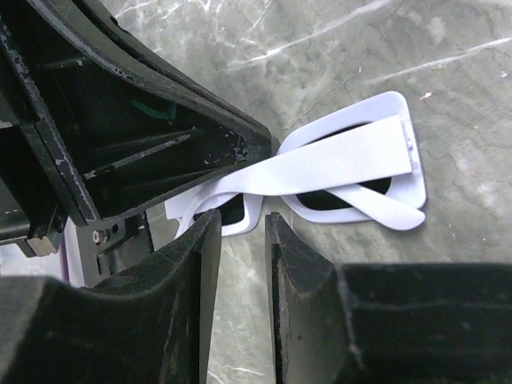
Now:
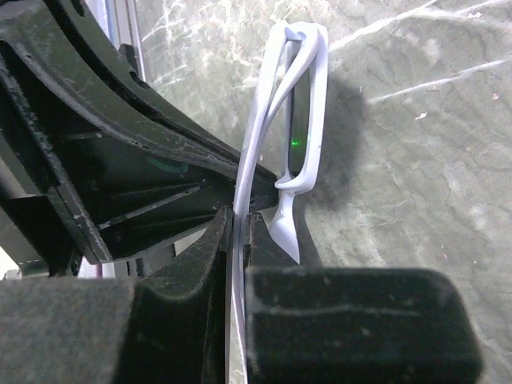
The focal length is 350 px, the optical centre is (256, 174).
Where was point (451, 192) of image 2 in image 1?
[458, 170]
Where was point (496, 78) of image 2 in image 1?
[504, 55]
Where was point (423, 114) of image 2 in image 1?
[428, 94]
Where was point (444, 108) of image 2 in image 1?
[450, 87]
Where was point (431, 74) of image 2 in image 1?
[436, 52]
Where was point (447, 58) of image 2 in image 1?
[453, 37]
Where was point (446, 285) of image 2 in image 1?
on the gripper
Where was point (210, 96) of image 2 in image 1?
hidden
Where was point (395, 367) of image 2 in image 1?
on the gripper
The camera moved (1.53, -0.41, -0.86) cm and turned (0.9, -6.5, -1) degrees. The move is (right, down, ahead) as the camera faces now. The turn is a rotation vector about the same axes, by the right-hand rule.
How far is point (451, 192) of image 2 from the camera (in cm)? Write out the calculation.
Match in image 1: (458, 170)
Lens distortion: small
With the camera's turn undone = (458, 170) rotated by (-0.9, 6.5, 1) degrees = (515, 180)
Disparity in x = 515 - 451 = 64 px
Pixels from centre = 515 - 256 = 259 px
Depth = (focal length * move right - pixels from centre * move ahead) / disparity = (350 * 1.53 - 259 * (-0.86)) / 64 = (535.5 - (-222.74)) / 64 = 758.24 / 64 = 11.8 cm
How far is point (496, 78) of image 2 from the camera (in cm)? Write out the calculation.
Match in image 1: (504, 55)
Lens distortion: small
With the camera's turn undone = (504, 55) rotated by (-0.9, 6.5, 1) degrees = (570, 55)
Disparity in x = 570 - 496 = 74 px
Pixels from centre = 570 - 256 = 314 px
Depth = (focal length * move right - pixels from centre * move ahead) / disparity = (350 * 1.53 - 314 * (-0.86)) / 74 = (535.5 - (-270.04)) / 74 = 805.54 / 74 = 10.9 cm
